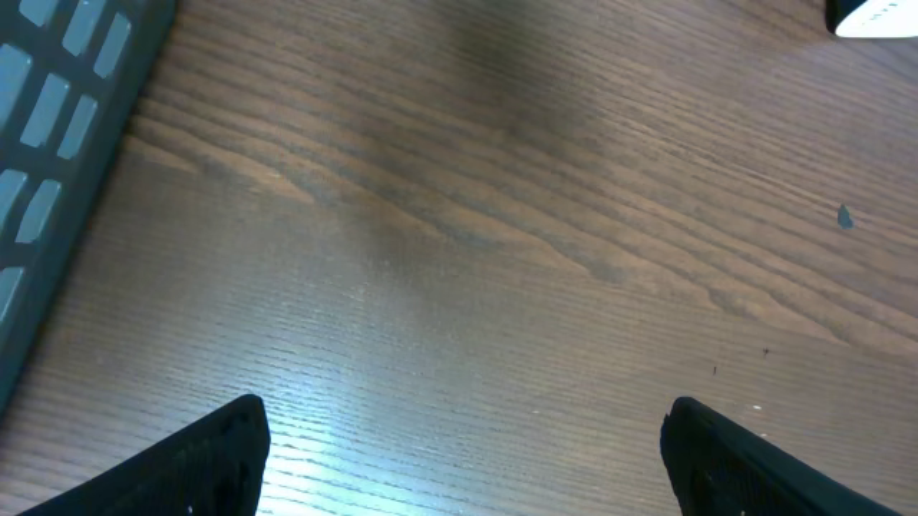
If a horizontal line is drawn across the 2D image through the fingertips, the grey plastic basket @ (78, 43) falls above it.
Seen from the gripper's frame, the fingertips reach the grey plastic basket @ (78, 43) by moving 13.8 cm to the left, 6.9 cm up and 11.2 cm forward.
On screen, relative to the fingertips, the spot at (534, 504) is lower.
